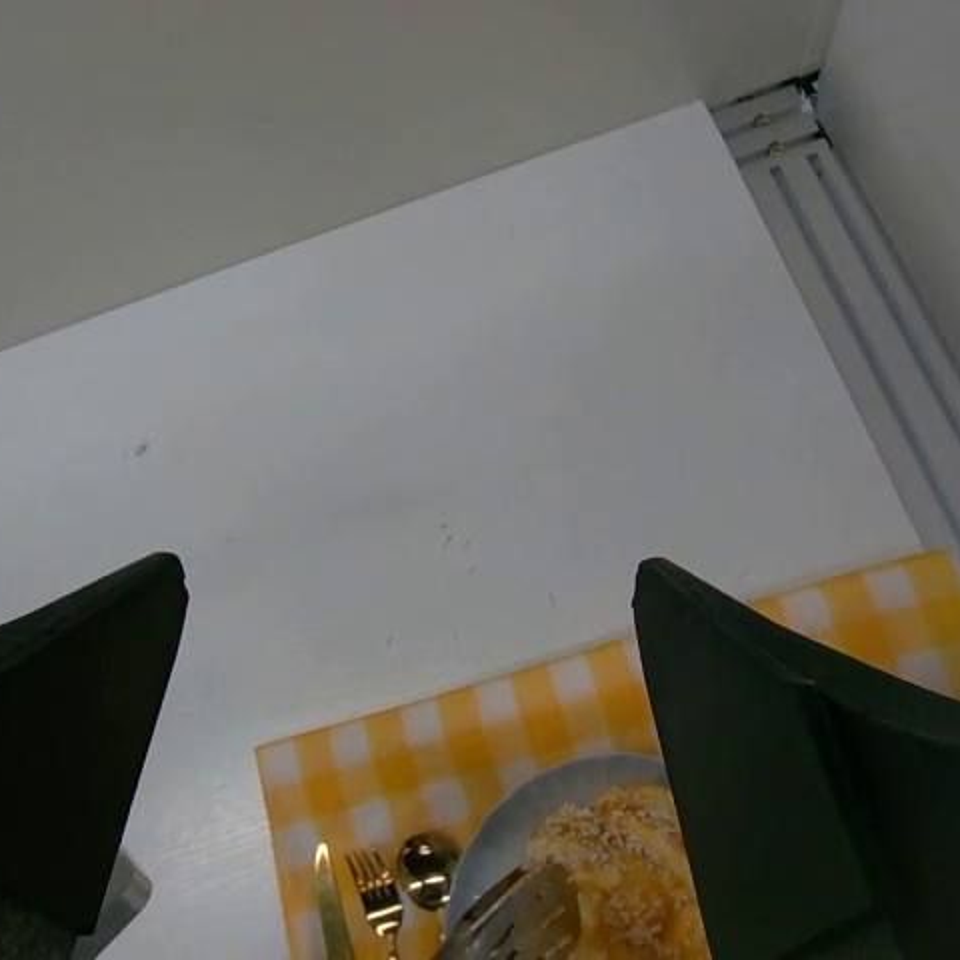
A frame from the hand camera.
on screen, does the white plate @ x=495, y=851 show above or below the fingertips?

below

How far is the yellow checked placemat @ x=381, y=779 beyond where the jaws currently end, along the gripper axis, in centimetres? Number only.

9.4

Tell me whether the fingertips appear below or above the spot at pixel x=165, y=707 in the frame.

above

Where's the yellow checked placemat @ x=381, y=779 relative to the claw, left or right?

left

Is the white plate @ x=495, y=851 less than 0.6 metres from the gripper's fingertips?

yes

